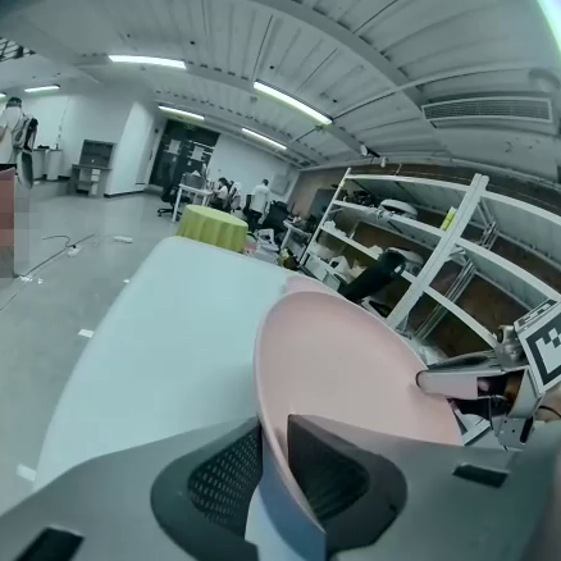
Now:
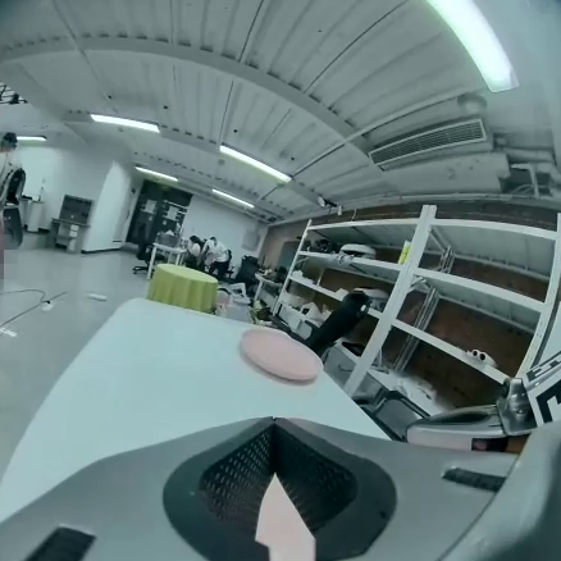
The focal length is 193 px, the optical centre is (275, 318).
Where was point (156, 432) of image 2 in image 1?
[215, 367]
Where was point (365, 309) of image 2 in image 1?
[399, 271]
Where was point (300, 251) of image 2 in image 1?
[335, 200]
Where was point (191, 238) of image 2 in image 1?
[219, 180]
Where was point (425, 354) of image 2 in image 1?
[450, 326]
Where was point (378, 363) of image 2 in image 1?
[402, 327]
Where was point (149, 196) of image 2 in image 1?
[173, 136]
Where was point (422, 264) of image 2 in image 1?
[464, 235]
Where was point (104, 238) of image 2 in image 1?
[127, 181]
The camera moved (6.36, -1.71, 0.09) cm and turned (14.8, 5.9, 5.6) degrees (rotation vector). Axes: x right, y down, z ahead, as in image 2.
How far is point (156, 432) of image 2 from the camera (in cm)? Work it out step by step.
Match in image 1: (215, 367)
Lens distortion: too large to triangulate
Depth ≈ 21.2 cm
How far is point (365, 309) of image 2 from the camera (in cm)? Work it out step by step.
Match in image 1: (399, 271)
Lens distortion: too large to triangulate
Depth ≈ 145.6 cm
